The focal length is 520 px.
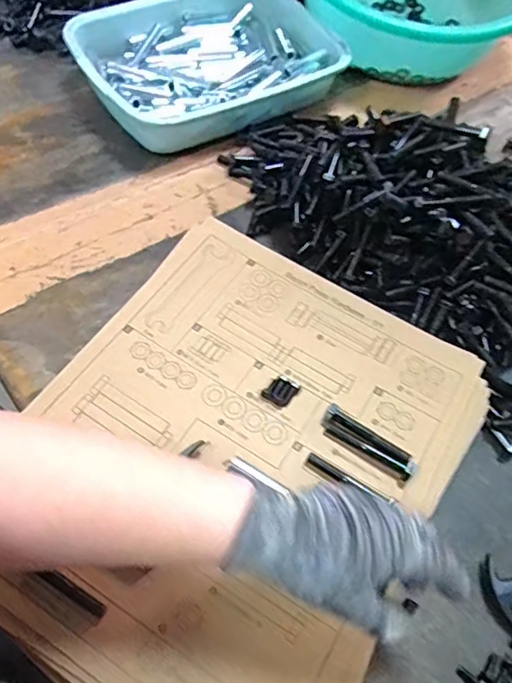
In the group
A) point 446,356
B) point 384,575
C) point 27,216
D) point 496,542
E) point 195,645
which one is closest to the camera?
point 384,575

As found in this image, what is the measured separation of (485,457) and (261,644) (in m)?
0.26

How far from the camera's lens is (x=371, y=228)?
21.10 inches

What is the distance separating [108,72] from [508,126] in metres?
0.55

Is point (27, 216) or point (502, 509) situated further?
point (27, 216)

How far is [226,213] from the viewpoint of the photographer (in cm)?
61.5

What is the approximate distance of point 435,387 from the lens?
471 millimetres

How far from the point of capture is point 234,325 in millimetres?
482

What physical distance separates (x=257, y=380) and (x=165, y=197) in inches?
10.84

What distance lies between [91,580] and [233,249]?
327mm

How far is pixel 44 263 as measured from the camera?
544mm

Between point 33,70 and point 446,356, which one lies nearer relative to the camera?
point 446,356

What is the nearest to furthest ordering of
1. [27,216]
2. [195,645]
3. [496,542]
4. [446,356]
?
1. [195,645]
2. [496,542]
3. [446,356]
4. [27,216]

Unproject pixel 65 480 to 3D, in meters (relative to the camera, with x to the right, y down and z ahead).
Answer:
(-0.094, 0.069, 0.253)

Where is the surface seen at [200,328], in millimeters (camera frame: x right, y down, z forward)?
(-51, -11, 475)

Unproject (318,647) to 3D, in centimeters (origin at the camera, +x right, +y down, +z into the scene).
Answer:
(4.2, 20.6, 34.1)

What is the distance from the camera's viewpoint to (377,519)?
0.29m

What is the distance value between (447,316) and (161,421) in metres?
0.29

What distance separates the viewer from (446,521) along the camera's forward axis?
43.5 cm

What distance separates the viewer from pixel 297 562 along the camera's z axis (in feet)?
0.87

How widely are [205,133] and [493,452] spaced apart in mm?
485

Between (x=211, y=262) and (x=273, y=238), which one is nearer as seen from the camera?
(x=211, y=262)

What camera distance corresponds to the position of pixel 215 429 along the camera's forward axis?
0.42 m
